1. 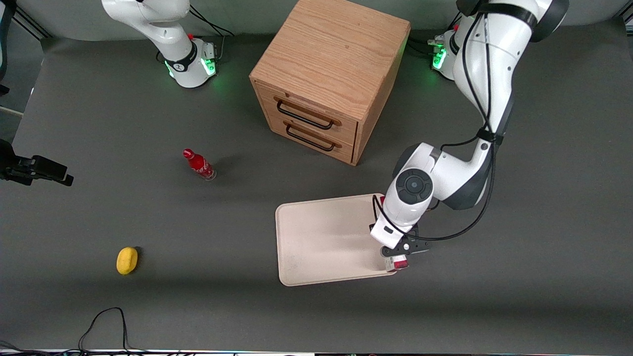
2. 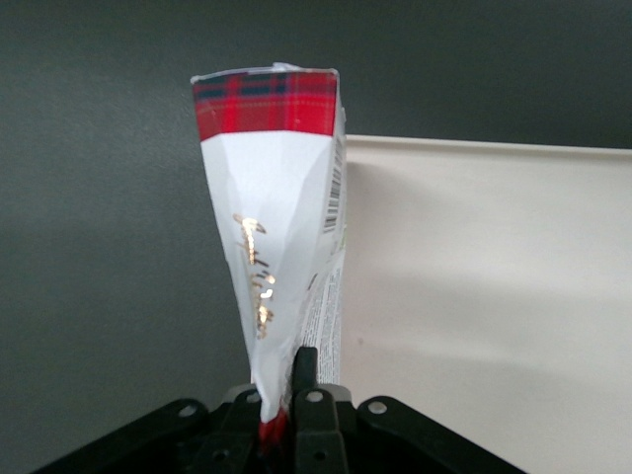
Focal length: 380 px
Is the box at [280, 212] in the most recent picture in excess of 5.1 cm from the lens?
Yes
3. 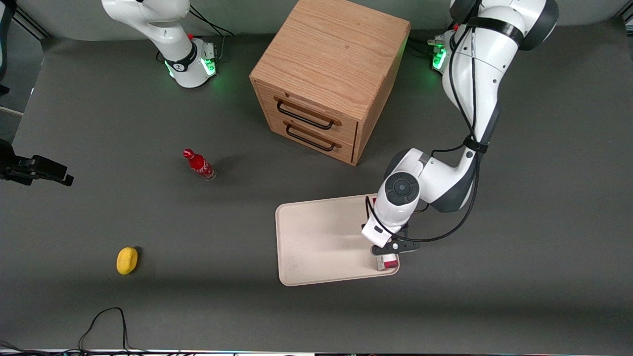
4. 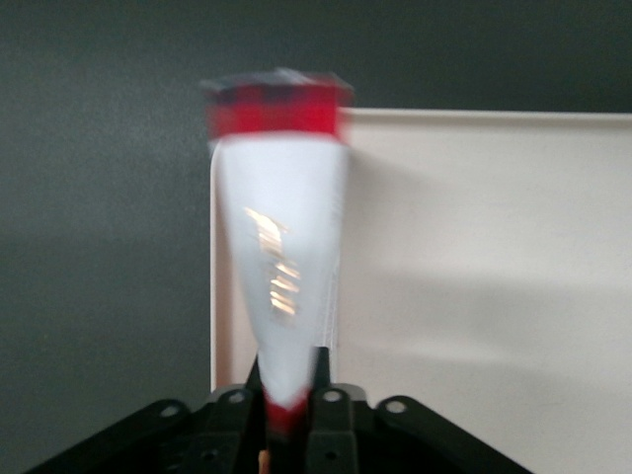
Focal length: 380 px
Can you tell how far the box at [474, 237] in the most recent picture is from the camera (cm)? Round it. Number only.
22
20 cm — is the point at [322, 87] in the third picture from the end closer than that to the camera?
Yes
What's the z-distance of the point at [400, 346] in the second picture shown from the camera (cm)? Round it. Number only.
25
